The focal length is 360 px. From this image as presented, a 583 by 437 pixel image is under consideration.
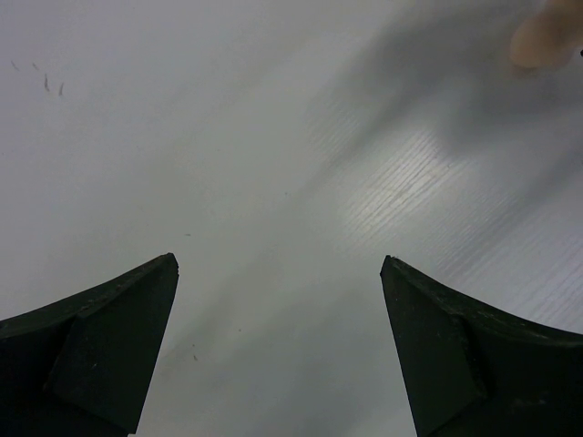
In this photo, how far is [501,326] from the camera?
0.076 metres

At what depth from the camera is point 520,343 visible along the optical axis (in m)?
0.061

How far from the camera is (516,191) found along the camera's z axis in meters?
0.248

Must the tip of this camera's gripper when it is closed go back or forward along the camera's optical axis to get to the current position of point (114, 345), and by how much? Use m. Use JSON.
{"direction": "back", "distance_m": 0.051}

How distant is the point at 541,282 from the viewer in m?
0.239

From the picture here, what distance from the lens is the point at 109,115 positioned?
0.304 m

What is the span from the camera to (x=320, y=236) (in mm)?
265

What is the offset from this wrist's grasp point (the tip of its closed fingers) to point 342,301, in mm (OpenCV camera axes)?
(41, 41, 107)

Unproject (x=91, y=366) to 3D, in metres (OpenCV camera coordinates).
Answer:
(-0.050, 0.037, 0.088)

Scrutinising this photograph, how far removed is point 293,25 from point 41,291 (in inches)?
11.90

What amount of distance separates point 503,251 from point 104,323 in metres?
0.246

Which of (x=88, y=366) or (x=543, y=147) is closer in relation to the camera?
(x=88, y=366)

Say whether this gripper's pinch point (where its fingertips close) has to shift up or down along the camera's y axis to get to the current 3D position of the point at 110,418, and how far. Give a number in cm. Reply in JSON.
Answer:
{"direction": "down", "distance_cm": 3.6}

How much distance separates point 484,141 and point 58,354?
27.3 centimetres

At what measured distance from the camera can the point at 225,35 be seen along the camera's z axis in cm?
29.6

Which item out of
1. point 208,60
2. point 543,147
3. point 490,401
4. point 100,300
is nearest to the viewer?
point 490,401

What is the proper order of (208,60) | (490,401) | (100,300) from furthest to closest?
(208,60) → (100,300) → (490,401)

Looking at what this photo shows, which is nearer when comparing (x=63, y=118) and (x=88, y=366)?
(x=88, y=366)

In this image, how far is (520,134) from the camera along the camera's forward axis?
252 mm

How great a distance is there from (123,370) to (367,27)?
0.928 ft

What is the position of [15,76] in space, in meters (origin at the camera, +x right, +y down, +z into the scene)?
(-0.256, -0.131, 0.323)

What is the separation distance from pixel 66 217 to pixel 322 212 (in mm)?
215

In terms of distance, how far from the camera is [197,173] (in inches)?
11.23

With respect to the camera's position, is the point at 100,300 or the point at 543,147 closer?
the point at 100,300

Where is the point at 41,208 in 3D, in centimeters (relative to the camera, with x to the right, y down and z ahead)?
(-21.7, -0.9, 30.3)

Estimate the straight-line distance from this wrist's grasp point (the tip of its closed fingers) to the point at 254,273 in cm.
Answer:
12.4

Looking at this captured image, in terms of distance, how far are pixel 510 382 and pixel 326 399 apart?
0.699 ft
